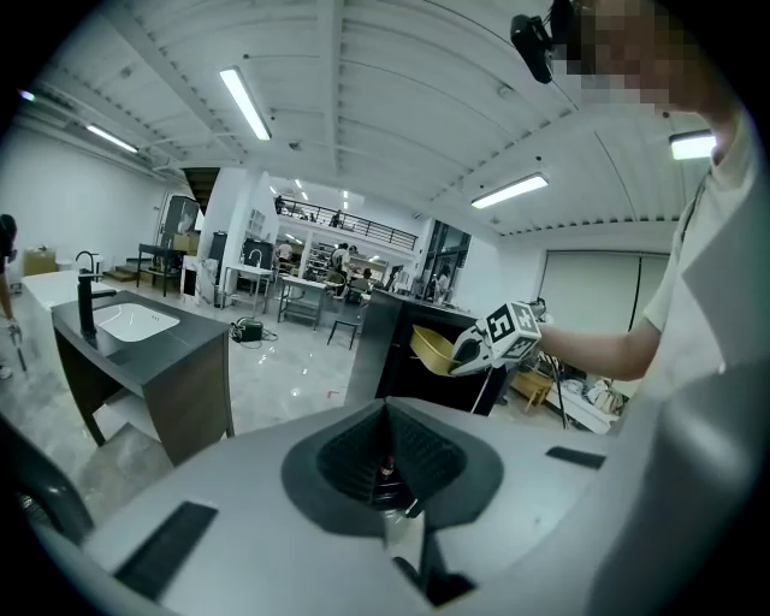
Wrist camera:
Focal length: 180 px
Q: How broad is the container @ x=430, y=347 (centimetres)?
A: It measures about 12.1 cm.
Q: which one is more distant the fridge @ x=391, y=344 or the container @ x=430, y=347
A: The fridge is farther.
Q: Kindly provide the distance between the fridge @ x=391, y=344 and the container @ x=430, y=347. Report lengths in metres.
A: 0.104 m or so.
